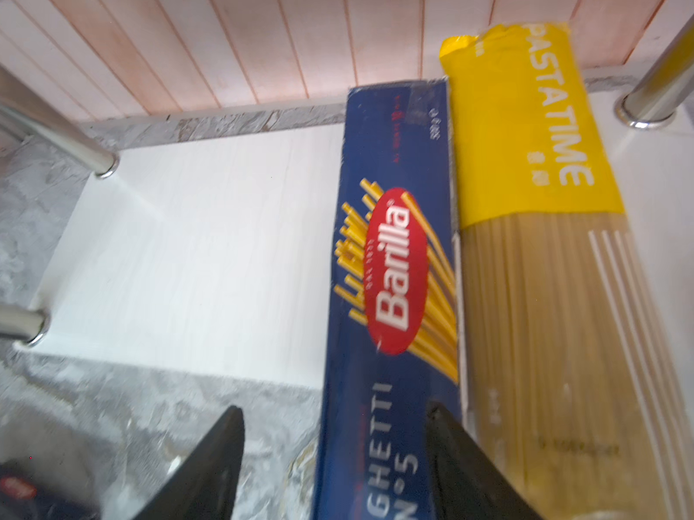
**Question:** Quick one: gripper-relative move to the narrow spaghetti box at <392, 269>, all three components? No need to be exact.
**Answer:** Right by 3 cm; up by 1 cm; forward by 7 cm

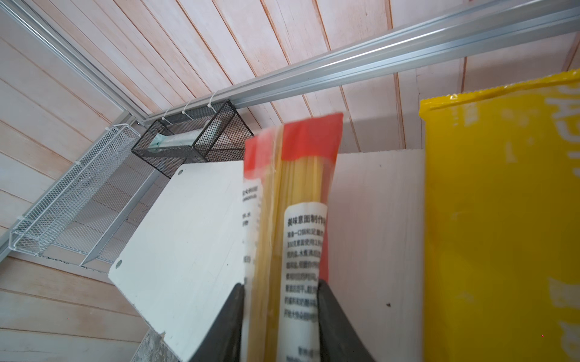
**Question:** Quick one: gripper-relative move to the yellow bag at <502, 219>, all three components? No need to be exact.
**Answer:** Right by 11 cm; up by 3 cm; forward by 1 cm

